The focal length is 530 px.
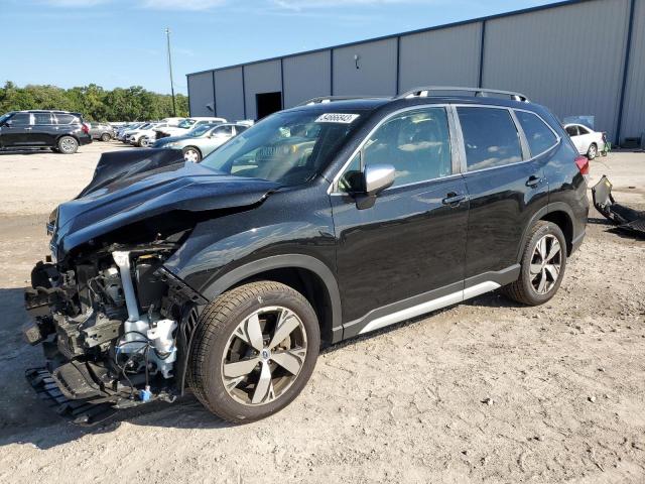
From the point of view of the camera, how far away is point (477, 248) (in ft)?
13.4

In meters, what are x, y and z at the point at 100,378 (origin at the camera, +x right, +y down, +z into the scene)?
(-1.15, 0.71, 2.75)

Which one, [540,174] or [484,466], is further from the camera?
[540,174]

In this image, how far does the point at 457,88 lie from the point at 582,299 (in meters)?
2.38

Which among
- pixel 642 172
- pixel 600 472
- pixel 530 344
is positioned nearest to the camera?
pixel 600 472

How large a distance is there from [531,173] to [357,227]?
1978mm

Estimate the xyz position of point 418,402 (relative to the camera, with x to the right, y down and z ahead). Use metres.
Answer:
(0.60, 1.00, 3.29)

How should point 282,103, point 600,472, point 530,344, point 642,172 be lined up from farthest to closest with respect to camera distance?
1. point 282,103
2. point 642,172
3. point 530,344
4. point 600,472

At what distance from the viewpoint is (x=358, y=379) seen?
357 cm

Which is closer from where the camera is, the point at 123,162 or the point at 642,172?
the point at 123,162

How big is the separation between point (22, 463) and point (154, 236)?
1355 mm

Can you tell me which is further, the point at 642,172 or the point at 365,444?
the point at 642,172

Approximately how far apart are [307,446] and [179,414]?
850 millimetres

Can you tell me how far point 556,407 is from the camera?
3.23 m

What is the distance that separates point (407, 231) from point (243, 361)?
1392mm

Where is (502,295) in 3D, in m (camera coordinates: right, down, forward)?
(1.73, 0.52, 5.08)

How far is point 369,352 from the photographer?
3.97 meters

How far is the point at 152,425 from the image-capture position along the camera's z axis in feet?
10.2

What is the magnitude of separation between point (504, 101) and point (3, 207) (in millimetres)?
9443

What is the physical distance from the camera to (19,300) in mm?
4984

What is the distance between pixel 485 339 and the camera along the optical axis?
13.8 ft

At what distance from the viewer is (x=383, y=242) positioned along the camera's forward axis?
344cm

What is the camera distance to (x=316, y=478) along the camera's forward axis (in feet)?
8.66
